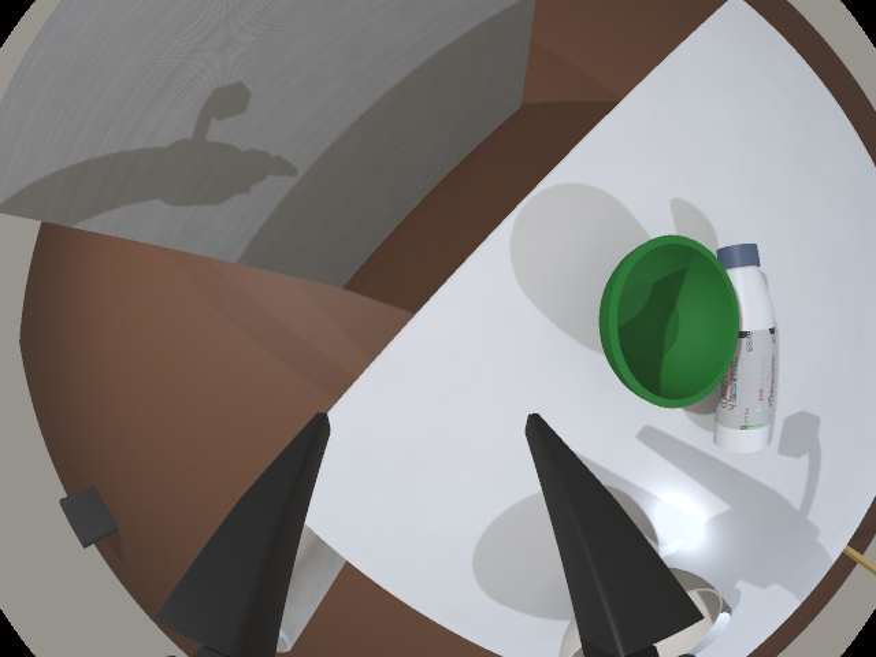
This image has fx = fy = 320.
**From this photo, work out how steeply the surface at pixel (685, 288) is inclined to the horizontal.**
About 52 degrees

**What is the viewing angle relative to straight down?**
About 7 degrees

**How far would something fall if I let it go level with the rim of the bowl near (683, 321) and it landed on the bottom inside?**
About 4 cm

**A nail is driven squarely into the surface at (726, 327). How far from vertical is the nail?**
About 86 degrees

